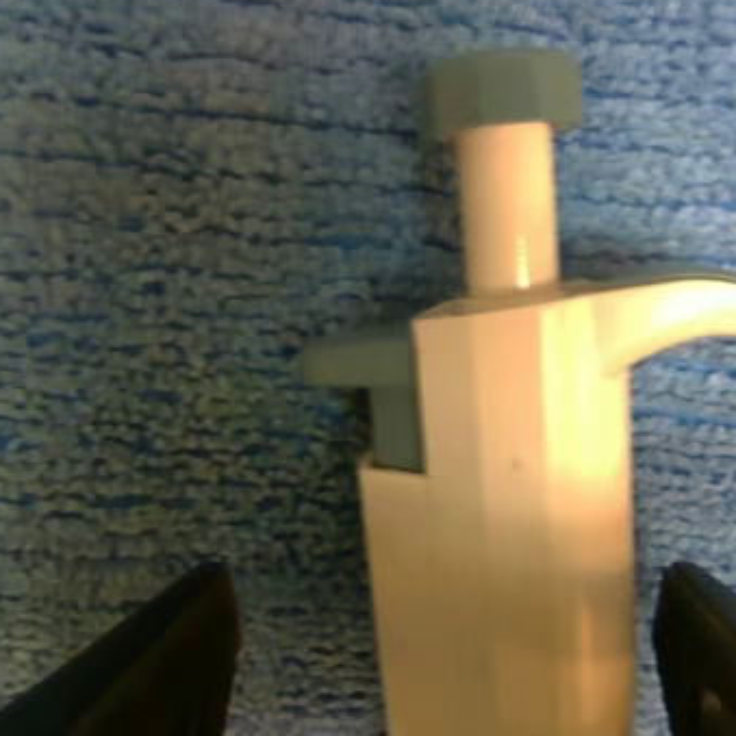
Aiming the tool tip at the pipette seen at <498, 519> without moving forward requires 0.8 cm right and 2.3 cm up.
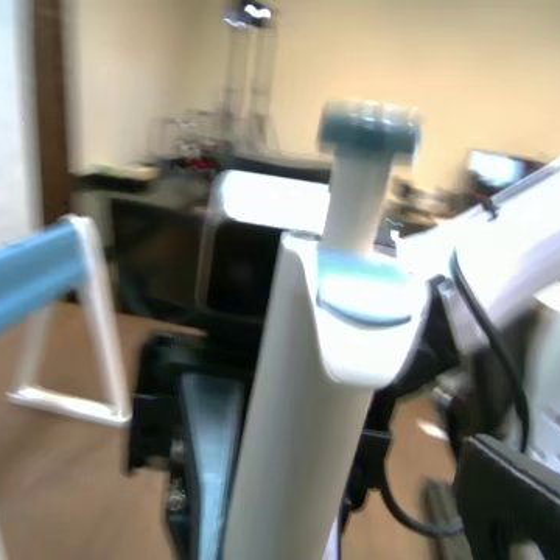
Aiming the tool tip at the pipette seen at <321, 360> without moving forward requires 2.2 cm right and 1.3 cm up.
